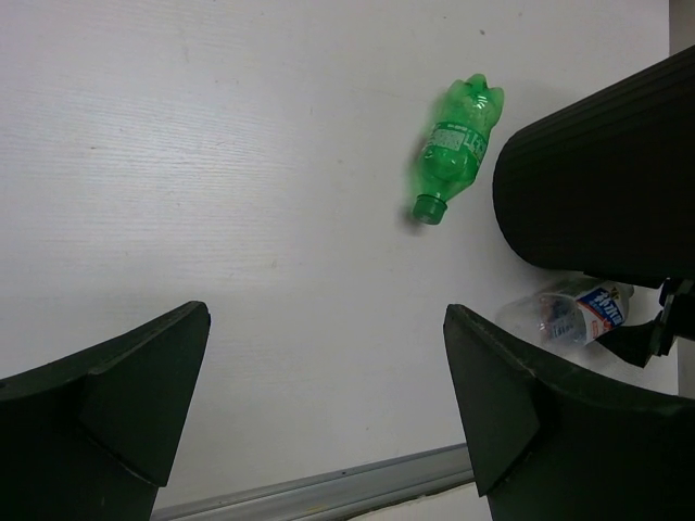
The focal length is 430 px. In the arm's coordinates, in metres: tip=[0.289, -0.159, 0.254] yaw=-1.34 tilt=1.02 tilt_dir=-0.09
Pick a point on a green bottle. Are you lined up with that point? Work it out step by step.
Green bottle: pixel (456, 147)
Where the gripper would land, going straight down: (205, 297)
Offset right in the picture ≈ 0.220 m
Offset up in the picture ≈ 0.145 m
Picture right, in the arm's axes = (cos(yaw), sin(yaw)) = (cos(-1.34), sin(-1.34)) = (0.229, -0.973)
Picture up, in the arm's axes = (-sin(yaw), cos(yaw)) = (0.973, 0.229)
Move = offset right * picture right + offset up * picture up = 0.220 * (0.229, -0.973) + 0.145 * (0.973, 0.229) = (0.191, -0.181) m
New position = tip + move = (0.289, -0.159) + (0.191, -0.181) = (0.480, -0.340) m
Distance to move = sqrt(0.191^2 + (-0.181)^2) = 0.263 m
Lined up (within 0.02 m)? 0.263 >= 0.02, so no
